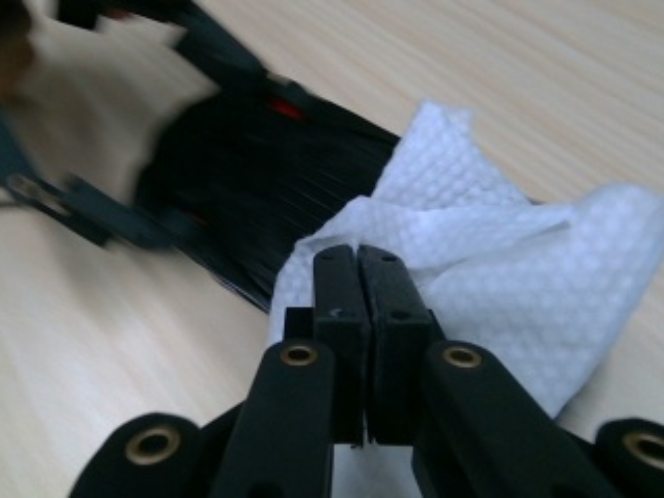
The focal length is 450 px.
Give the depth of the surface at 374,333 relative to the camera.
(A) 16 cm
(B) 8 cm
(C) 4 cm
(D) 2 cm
(B) 8 cm
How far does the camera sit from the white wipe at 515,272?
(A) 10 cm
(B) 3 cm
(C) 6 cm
(A) 10 cm
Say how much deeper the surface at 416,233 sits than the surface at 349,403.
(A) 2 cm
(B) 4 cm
(B) 4 cm
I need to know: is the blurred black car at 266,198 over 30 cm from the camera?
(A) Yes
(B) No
(B) No
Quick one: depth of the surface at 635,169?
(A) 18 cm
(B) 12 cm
(A) 18 cm
